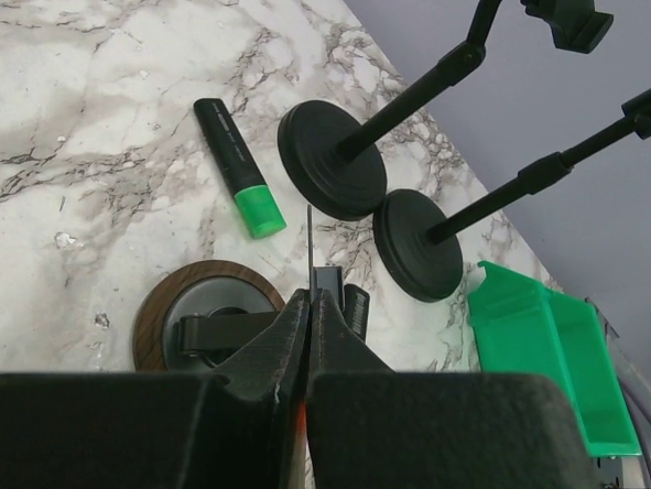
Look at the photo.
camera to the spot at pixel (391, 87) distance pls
510 millimetres
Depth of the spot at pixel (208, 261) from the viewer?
264 millimetres
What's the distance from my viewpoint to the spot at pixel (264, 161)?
330 millimetres
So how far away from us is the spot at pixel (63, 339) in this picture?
202 millimetres
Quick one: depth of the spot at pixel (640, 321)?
623 millimetres
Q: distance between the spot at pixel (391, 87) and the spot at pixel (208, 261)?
349 millimetres
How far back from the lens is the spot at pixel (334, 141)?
366 millimetres
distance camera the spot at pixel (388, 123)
330 millimetres
